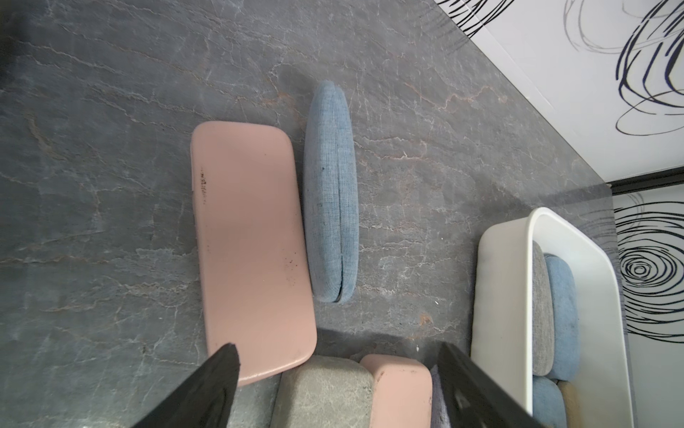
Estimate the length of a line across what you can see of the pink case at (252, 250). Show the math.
True size ≈ 6.7 cm
Endpoints: (199, 256), (304, 245)
Size in the image = √((304 − 199)² + (256 − 245)²) = 106 px
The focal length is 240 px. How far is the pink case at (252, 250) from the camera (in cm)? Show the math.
Depth = focal length × true size ÷ size in the image = 240 × 6.7 ÷ 106 = 15.2 cm
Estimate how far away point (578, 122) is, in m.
0.537
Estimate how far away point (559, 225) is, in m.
0.299
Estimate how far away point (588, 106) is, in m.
0.502
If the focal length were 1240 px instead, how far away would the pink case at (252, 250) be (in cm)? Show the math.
Depth = focal length × true size ÷ size in the image = 1240 × 6.7 ÷ 106 = 78.4 cm
